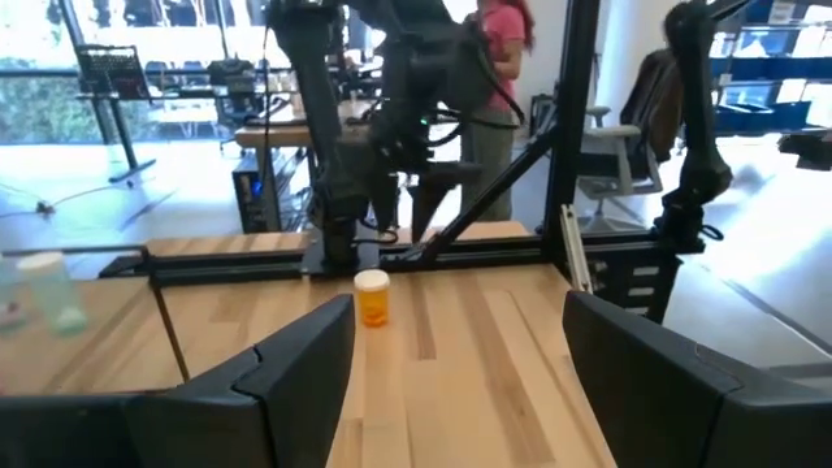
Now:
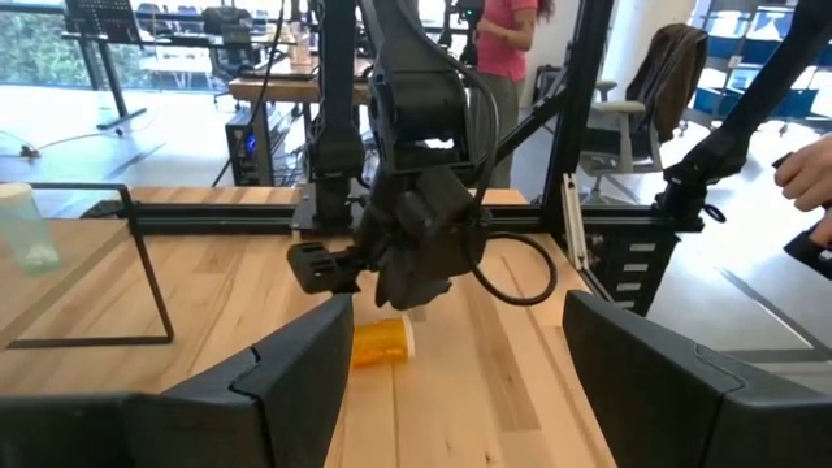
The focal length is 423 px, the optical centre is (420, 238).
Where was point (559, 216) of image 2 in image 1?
[560, 245]
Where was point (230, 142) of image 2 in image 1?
[237, 188]
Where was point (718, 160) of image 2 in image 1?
[715, 180]
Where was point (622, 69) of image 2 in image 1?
[614, 95]
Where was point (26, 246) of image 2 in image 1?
[57, 310]
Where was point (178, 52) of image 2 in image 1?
[185, 103]
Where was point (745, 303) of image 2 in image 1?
[761, 319]
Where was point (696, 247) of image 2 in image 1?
[703, 264]
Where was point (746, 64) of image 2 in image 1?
[736, 81]
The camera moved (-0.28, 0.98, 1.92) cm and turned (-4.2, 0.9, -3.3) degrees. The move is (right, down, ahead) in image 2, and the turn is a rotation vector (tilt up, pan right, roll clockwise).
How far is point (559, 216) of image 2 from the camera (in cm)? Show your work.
Same point in image 1: (560, 245)
Lens distortion: small
With the camera's turn undone = (560, 245) rotated by (4.2, -0.9, 3.3) degrees = (553, 222)
Parallax in x = 553 - 559 = -6 px, too small to triangulate
Estimated depth: about 68.5 cm
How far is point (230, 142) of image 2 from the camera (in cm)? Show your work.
Same point in image 1: (237, 188)
Lens distortion: small
With the camera's turn undone = (237, 188) rotated by (4.2, -0.9, 3.3) degrees = (231, 145)
Parallax in y = 145 - 142 = 3 px, too small to triangulate
Estimated depth: about 247.0 cm
